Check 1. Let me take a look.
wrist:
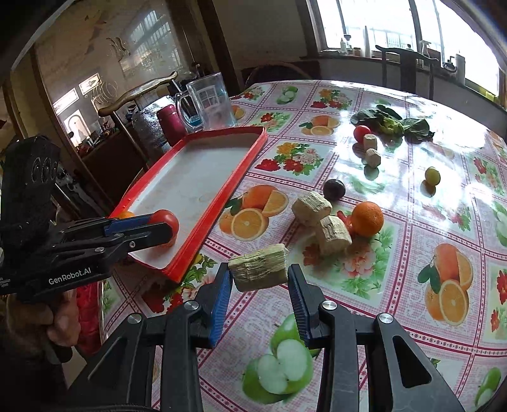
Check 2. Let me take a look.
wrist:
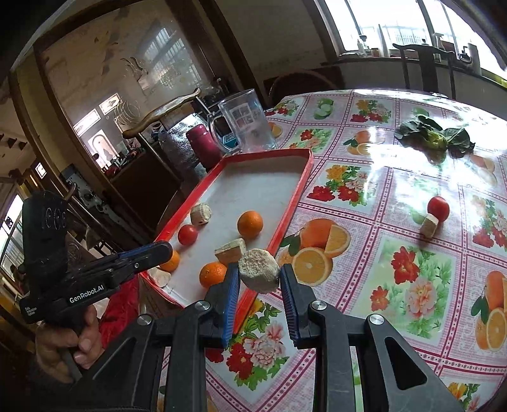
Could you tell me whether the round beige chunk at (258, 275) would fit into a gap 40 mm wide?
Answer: yes
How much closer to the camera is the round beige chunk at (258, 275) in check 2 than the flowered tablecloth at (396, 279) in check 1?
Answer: 31 mm
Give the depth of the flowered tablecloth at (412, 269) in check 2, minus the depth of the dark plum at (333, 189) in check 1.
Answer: -63 mm
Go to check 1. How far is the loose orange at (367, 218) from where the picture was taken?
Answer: about 163 mm
